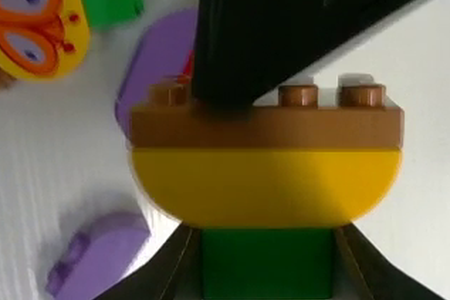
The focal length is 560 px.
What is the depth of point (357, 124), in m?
0.126
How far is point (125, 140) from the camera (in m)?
0.259
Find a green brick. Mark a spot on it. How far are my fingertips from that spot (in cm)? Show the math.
Where the fingertips would meet: pixel (268, 229), depth ≈ 14.9 cm
Green brick: pixel (250, 265), depth ≈ 13.5 cm
Forward = object depth − fingertip depth = 13.5 − 14.9 = -1.4 cm
Right of the fingertips ≈ -0.4 cm
Down from the fingertips ≈ 0.7 cm
Straight-line distance = √(forward² + right² + down²) = √((-1.4)² + (-0.4)² + 0.7²) = 1.6 cm
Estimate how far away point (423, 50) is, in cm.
30.4
